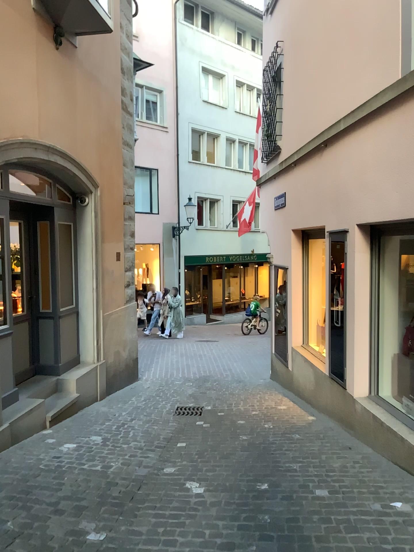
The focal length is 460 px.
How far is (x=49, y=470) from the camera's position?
3.67m

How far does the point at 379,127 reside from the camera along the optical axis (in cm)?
397

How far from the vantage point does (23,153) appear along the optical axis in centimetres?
435

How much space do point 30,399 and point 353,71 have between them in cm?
467

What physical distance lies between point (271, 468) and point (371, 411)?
1.13 meters

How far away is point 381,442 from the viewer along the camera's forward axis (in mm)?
3988

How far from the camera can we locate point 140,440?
177 inches

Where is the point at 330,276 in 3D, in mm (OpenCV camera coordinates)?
(1347, 66, 4980)

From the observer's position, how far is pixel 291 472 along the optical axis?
363cm

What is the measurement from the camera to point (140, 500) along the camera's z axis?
3.17m

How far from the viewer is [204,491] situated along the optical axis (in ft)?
10.8

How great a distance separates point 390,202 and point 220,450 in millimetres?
2654

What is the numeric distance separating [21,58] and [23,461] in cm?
370

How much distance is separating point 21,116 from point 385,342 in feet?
13.7

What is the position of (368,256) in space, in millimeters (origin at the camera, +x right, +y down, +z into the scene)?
(1641, -135, 4617)

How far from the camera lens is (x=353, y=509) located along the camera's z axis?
296 centimetres

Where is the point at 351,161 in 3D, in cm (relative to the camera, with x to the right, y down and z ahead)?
(144, -107, 454)
